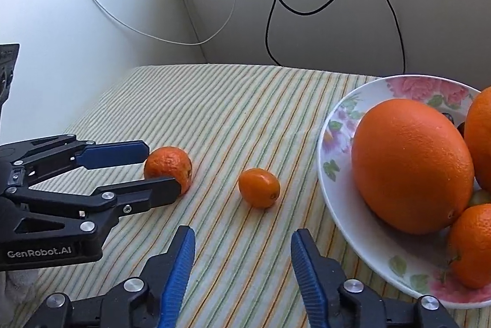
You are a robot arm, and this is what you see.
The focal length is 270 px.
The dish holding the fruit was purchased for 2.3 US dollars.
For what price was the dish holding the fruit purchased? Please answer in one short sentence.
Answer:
The dish was purchased for 2.3 US dollars.
Before I pick it up, is the small kumquat at (259,188) wider than 6 cm? Answer in JSON.
Answer:
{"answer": false}
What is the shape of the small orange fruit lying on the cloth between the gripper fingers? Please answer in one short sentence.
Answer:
The small fruit is oval.
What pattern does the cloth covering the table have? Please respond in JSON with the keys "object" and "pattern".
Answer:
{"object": "tablecloth", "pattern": "striped"}
At what distance from the camera does the flowered plate at (325,152) appear? Give it in centimeters. Answer in JSON.
Answer:
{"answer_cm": 15}
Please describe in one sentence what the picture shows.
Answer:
The picture shows black robotic grippers with blue finger pads near orange fruits, some of which lie on a table while others rest in a dish.
